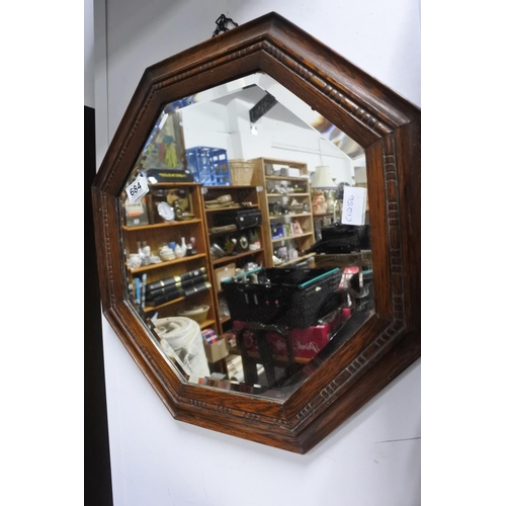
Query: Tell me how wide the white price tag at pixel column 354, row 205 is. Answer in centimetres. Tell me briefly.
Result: Maybe 3.3 cm.
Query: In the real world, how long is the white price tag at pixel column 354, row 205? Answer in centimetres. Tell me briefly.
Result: About 5.8 cm.
